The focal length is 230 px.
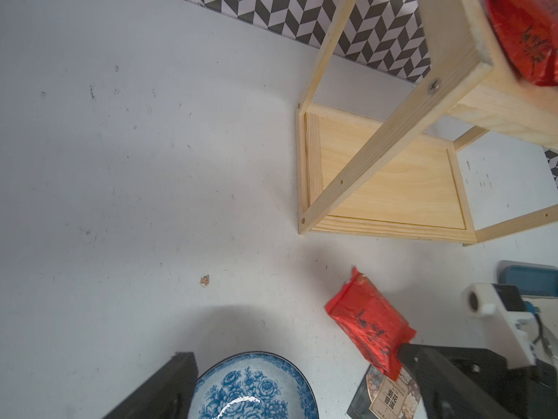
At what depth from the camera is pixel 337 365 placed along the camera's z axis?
26.2 cm

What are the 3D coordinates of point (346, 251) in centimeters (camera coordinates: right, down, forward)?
(9.4, 5.4, 31.4)

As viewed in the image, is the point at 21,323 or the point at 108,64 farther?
the point at 108,64

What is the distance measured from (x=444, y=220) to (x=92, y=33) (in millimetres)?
540

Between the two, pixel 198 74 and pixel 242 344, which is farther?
pixel 198 74

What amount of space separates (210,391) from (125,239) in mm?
162

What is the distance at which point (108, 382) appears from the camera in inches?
8.18

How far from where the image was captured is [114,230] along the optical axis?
0.247 meters

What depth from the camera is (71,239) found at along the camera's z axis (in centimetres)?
23.6

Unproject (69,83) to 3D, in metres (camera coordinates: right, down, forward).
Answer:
(-0.234, -0.132, 0.284)

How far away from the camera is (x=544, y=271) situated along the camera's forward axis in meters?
0.406

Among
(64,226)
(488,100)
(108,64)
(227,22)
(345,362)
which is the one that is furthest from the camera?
(227,22)

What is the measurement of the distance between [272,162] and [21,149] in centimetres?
25.8

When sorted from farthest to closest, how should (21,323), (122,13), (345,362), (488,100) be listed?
(122,13) → (345,362) → (21,323) → (488,100)

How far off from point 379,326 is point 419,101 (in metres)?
0.200

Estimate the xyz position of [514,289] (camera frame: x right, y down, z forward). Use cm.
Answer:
(24.6, 7.8, 22.6)

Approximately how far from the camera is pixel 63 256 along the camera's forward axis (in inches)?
9.04

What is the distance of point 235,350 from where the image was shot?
241 millimetres

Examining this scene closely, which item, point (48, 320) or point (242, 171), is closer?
point (48, 320)

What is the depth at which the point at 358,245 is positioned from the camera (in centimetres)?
32.2

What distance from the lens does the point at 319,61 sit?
27.5cm

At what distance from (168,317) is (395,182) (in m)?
0.342

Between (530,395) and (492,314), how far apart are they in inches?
2.92
